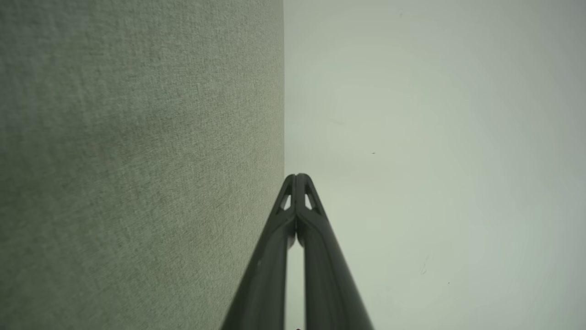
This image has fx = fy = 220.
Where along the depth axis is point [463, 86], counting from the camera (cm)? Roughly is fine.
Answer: About 38 centimetres
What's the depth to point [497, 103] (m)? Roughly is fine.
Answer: About 0.38 metres
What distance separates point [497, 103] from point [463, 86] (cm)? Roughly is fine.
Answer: About 7 centimetres
